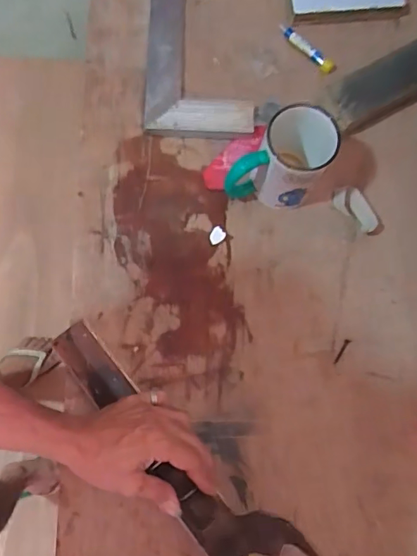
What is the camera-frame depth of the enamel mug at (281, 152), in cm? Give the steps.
Edges: (311, 104), (238, 198)
Physical size parallel to the image plane ≈ 13.8 cm
Size in pixels = √((311 − 238)² + (198 − 104)²) = 119 px
Focal length ≈ 490 px
Distance = focal length × physical size ÷ size in pixels = 490 × 13.8 ÷ 119 = 56.8 cm
